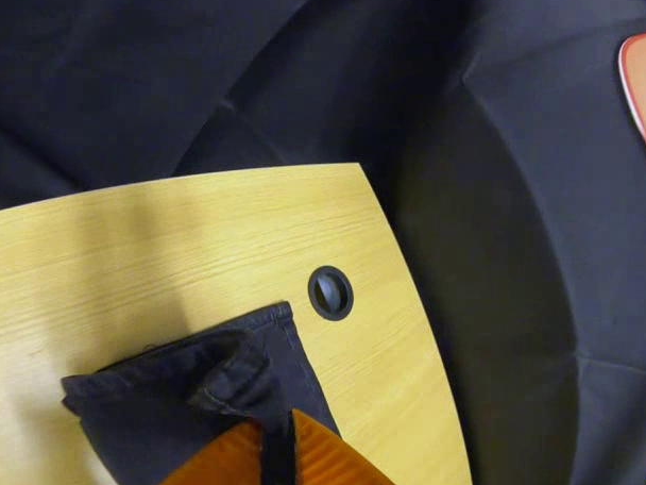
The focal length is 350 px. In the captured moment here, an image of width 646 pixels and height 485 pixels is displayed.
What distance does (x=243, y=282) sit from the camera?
281 millimetres

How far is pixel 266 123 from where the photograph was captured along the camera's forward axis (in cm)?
56.4

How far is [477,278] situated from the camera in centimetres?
40.2

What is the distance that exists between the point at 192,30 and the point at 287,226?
0.40 metres

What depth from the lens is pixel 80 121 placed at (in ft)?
1.64

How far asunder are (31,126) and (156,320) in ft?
2.09

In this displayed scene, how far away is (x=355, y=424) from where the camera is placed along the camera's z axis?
0.29 metres

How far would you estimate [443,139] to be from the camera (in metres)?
0.40

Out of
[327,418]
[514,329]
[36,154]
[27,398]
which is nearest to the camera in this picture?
[27,398]

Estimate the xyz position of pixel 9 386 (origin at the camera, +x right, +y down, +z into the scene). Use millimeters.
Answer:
(-200, 99, 128)

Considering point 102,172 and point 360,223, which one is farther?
point 102,172

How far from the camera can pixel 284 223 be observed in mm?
337

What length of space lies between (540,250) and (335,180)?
26.5cm

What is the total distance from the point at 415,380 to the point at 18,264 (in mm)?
429

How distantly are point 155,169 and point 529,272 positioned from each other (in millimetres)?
650

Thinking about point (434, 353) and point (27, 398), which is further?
point (434, 353)

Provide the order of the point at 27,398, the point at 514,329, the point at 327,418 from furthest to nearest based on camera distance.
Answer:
the point at 514,329
the point at 327,418
the point at 27,398

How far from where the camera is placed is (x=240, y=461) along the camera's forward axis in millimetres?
90

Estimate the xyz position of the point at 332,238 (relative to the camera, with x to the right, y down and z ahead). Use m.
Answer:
(0.010, -0.005, 0.373)

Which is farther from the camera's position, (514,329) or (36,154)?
(36,154)

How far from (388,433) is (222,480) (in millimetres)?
305

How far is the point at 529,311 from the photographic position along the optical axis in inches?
13.76

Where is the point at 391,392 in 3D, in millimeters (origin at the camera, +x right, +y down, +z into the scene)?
(82, 188, 343)
